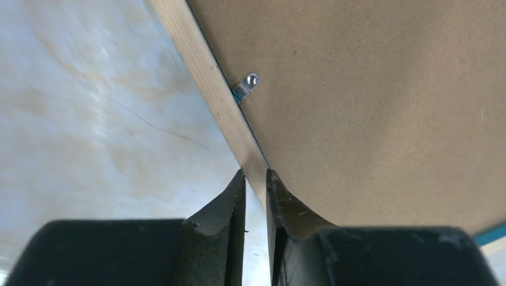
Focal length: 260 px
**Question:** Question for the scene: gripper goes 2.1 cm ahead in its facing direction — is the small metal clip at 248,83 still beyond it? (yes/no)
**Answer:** Yes

